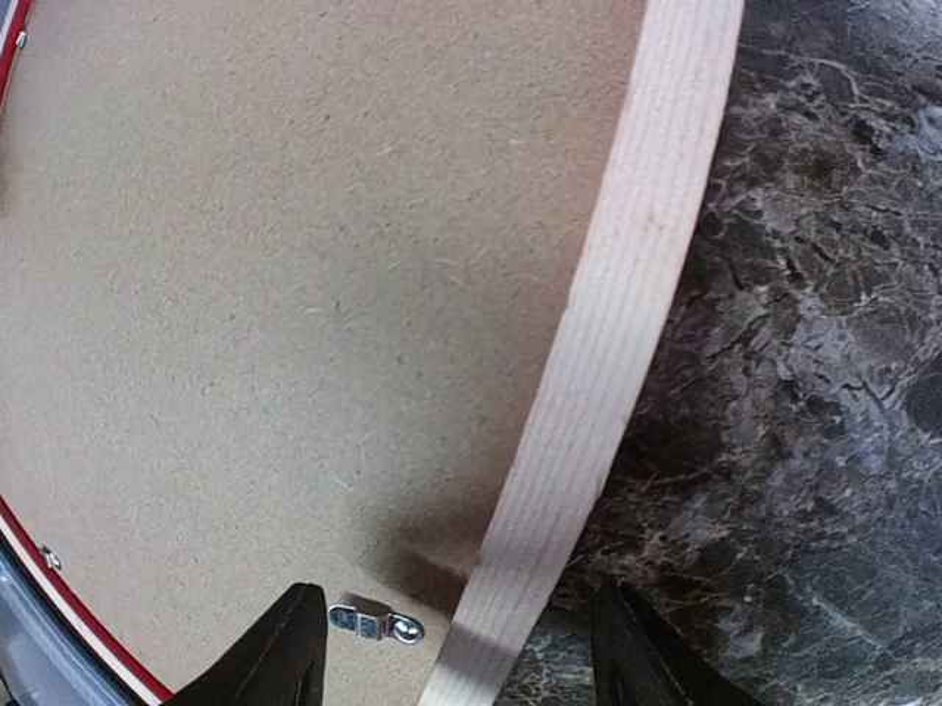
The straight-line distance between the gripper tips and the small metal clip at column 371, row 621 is 3 cm.
